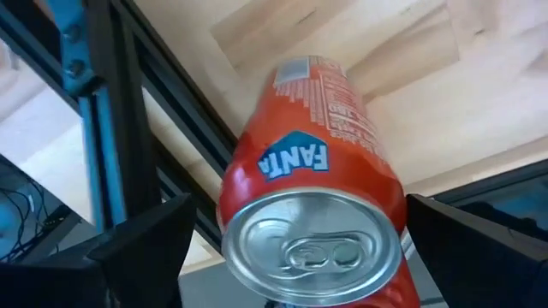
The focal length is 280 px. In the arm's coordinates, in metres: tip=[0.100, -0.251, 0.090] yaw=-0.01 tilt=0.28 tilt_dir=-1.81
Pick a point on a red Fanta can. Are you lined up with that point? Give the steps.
Red Fanta can: pixel (312, 197)
Going straight down, the gripper lands at: (302, 205)
Gap right in the picture: about 0.002 m
Gap up in the picture: about 0.024 m
Picture right, in the arm's axes = (cos(yaw), sin(yaw)) = (cos(-0.01), sin(-0.01)) = (1.000, -0.010)
Picture up, in the arm's axes = (-sin(yaw), cos(yaw)) = (0.010, 1.000)
Move = gap right * picture right + gap up * picture up = 0.002 * (1.000, -0.010) + 0.024 * (0.010, 1.000) = (0.002, 0.024) m
New position = tip + move = (0.100, -0.251) + (0.002, 0.024) = (0.102, -0.227) m
Distance to move = sqrt(0.002^2 + 0.024^2) = 0.024 m
Lined up (within 0.02 m)? 0.024 >= 0.02, so no
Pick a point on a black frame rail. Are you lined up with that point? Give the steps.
Black frame rail: pixel (128, 128)
Going straight down, the gripper lands at: (302, 205)
Gap right in the picture: about -0.078 m
Gap up in the picture: about 0.017 m
Picture right, in the arm's axes = (cos(yaw), sin(yaw)) = (cos(-0.01), sin(-0.01)) = (1.000, -0.010)
Picture up, in the arm's axes = (-sin(yaw), cos(yaw)) = (0.010, 1.000)
Move = gap right * picture right + gap up * picture up = -0.078 * (1.000, -0.010) + 0.017 * (0.010, 1.000) = (-0.078, 0.018) m
New position = tip + move = (0.100, -0.251) + (-0.078, 0.018) = (0.022, -0.233) m
Distance to move = sqrt((-0.078)^2 + 0.018^2) = 0.080 m
Lined up (within 0.02 m)? 0.080 >= 0.02, so no
